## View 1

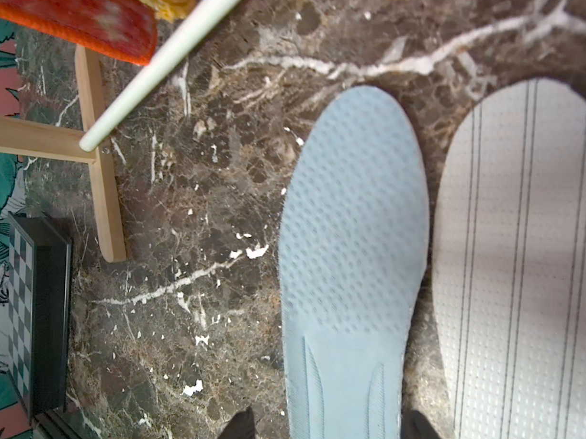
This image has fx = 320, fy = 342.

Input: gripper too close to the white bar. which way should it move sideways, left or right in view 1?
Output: Right.
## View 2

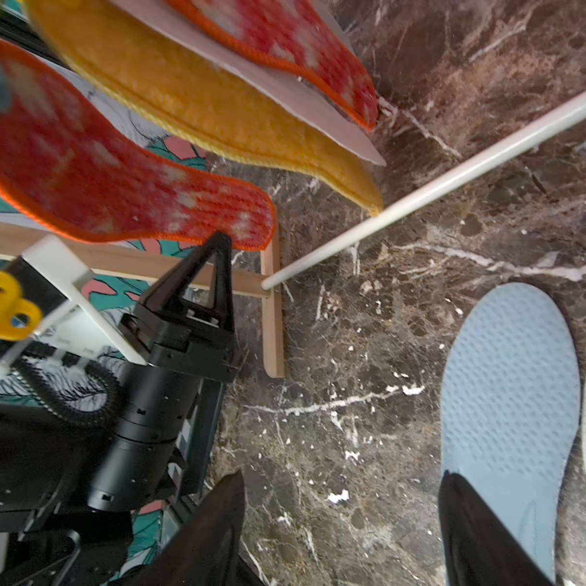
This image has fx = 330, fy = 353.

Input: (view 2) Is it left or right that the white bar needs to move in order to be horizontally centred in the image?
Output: Left.
